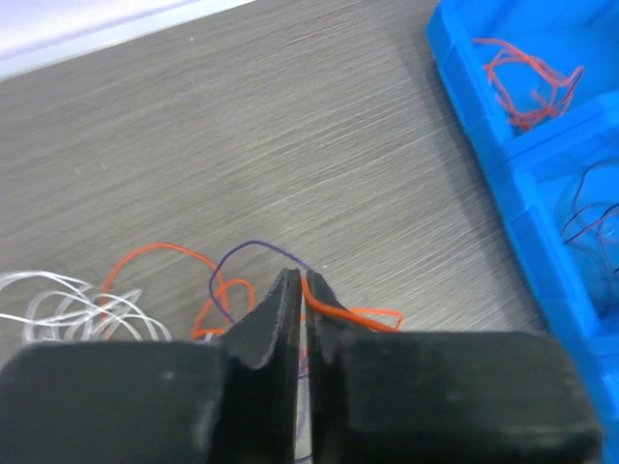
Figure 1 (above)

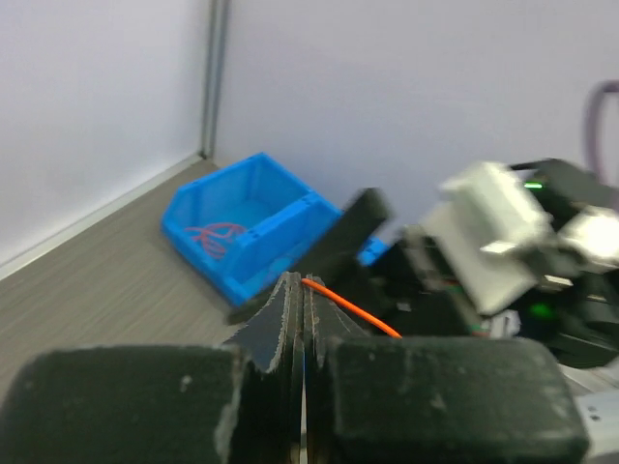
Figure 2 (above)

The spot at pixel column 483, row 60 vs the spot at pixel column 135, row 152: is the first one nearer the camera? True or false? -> True.
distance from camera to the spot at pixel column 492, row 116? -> 585 mm.
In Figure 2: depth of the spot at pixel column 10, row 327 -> 523 mm.
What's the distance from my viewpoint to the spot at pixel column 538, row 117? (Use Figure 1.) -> 368 mm.
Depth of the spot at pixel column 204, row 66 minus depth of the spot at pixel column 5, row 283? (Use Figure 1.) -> 66 mm.
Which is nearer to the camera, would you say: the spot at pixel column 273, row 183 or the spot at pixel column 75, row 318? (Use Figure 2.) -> The spot at pixel column 75, row 318.
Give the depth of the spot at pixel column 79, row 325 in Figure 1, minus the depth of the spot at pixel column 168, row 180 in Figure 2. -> -531 mm.
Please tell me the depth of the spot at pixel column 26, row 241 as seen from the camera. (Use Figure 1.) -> 289 mm.
